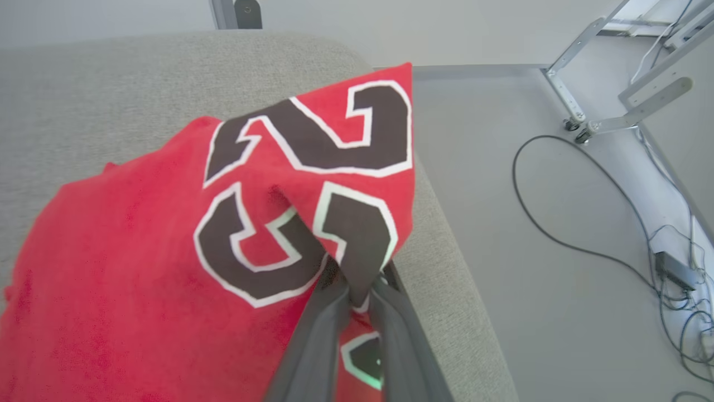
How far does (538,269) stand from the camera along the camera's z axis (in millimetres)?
483

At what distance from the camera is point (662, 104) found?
0.508 metres

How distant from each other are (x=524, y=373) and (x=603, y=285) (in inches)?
8.46

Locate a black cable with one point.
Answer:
[557,223]

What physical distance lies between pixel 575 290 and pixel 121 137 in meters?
0.655

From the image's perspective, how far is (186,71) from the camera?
25.2 cm

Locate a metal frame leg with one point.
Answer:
(613, 123)

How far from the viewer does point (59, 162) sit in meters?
0.184

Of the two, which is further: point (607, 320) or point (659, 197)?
point (659, 197)

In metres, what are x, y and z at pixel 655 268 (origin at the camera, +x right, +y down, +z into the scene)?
(0.588, 0.135, 0.511)

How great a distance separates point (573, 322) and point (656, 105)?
46.5 cm

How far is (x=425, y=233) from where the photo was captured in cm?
22.1

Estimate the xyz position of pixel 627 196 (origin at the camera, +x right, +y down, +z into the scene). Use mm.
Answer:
(584, -5, 570)

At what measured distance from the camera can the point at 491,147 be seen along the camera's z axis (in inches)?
24.56

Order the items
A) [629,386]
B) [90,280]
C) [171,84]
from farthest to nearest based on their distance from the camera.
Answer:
[629,386] > [171,84] > [90,280]

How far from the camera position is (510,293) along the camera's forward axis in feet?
1.574

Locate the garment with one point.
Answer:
[167, 267]

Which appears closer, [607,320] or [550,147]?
[607,320]

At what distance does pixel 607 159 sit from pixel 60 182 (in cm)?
88.4

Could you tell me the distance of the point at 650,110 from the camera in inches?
20.89
